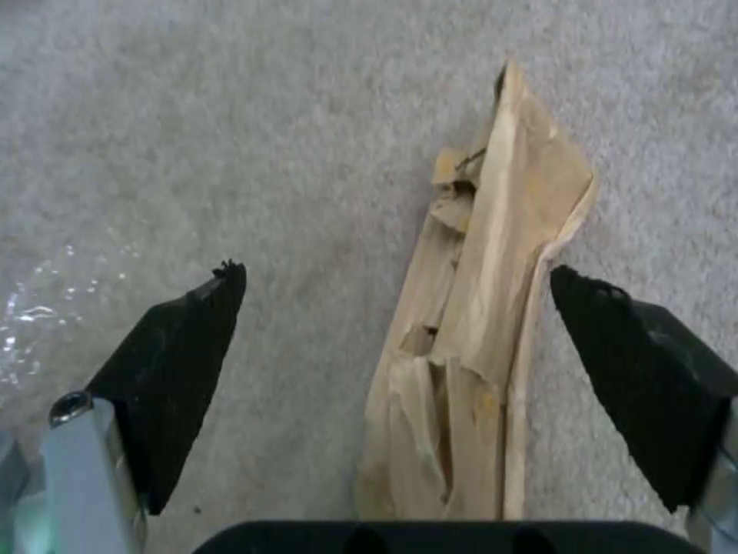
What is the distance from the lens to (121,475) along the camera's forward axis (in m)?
0.065

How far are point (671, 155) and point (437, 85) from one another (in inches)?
5.58

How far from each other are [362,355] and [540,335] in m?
0.089

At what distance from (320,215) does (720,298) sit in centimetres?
21.3

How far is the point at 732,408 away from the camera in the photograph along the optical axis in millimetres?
69

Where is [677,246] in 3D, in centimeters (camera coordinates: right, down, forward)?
(16.8, -1.3, 20.2)

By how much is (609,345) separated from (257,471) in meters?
0.142

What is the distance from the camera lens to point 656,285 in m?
0.195

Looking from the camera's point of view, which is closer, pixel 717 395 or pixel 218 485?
pixel 717 395

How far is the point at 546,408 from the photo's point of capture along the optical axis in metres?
0.176

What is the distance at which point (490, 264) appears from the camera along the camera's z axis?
0.423 ft

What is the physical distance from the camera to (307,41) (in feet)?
0.772

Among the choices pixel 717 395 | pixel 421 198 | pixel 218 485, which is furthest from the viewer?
pixel 421 198

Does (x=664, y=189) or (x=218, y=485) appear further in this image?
(x=664, y=189)

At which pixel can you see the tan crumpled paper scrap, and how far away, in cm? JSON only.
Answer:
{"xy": [477, 339], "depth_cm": 12.2}

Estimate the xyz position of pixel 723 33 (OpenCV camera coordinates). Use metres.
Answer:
(0.234, -0.122, 0.246)

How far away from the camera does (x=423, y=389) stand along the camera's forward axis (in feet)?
0.404

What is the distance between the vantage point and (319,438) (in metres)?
0.171
